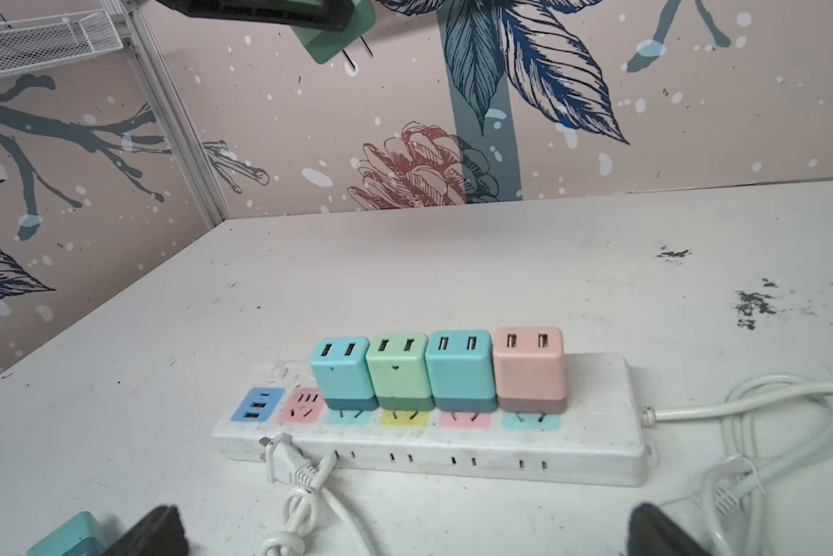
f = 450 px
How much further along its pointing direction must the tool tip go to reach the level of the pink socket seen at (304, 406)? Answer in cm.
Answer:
20.1 cm
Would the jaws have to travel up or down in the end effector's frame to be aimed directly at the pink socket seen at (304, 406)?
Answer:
down
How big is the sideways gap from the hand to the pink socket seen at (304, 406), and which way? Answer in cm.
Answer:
left 7.3 cm
